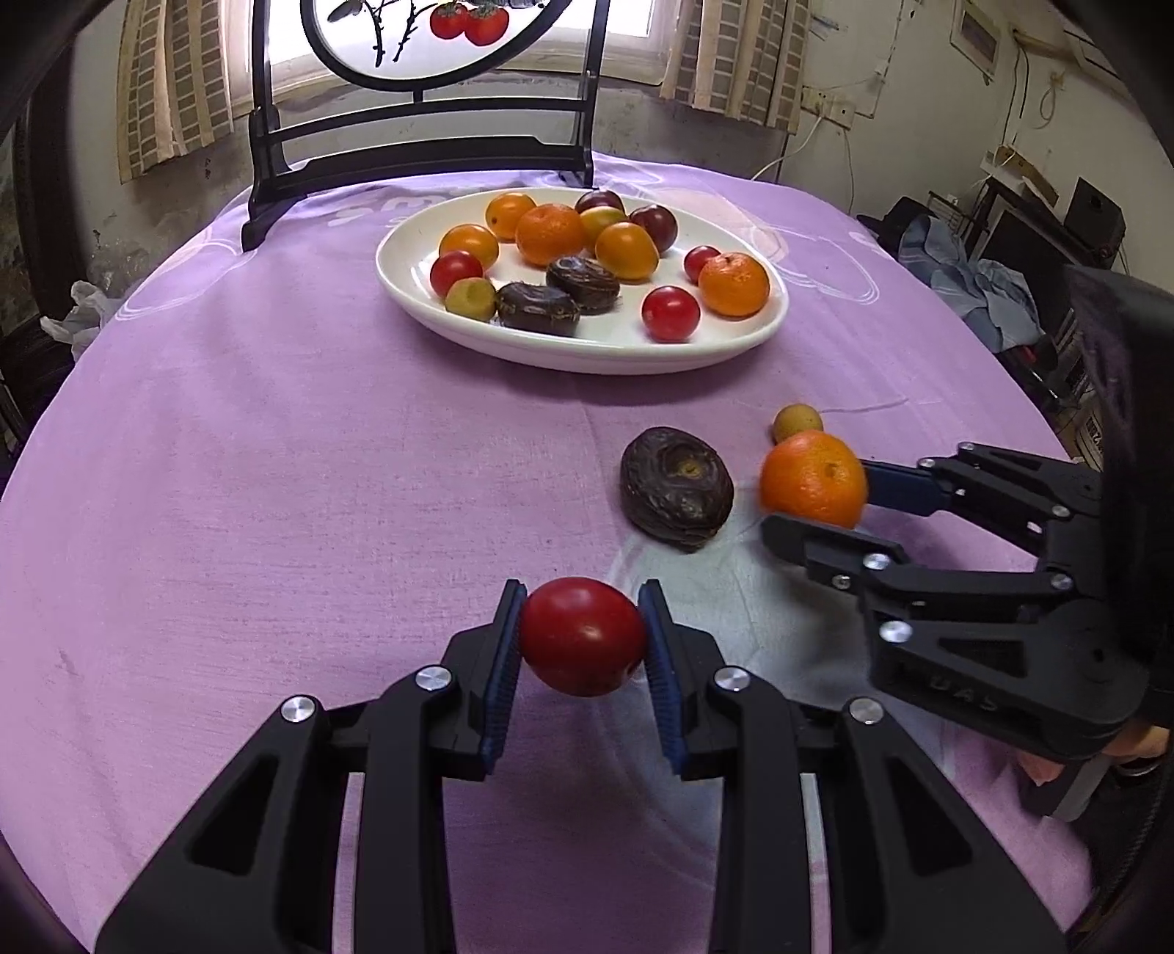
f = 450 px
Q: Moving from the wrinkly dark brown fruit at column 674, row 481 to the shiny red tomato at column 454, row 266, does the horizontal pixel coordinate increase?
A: no
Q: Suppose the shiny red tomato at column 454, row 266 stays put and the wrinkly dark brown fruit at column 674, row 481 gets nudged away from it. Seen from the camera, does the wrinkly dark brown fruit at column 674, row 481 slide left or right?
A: right
